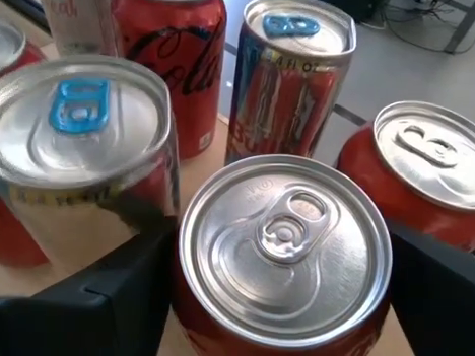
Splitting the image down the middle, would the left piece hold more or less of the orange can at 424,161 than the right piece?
less
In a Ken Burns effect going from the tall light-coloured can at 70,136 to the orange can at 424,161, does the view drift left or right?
right
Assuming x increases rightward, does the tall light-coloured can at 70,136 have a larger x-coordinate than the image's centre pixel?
no
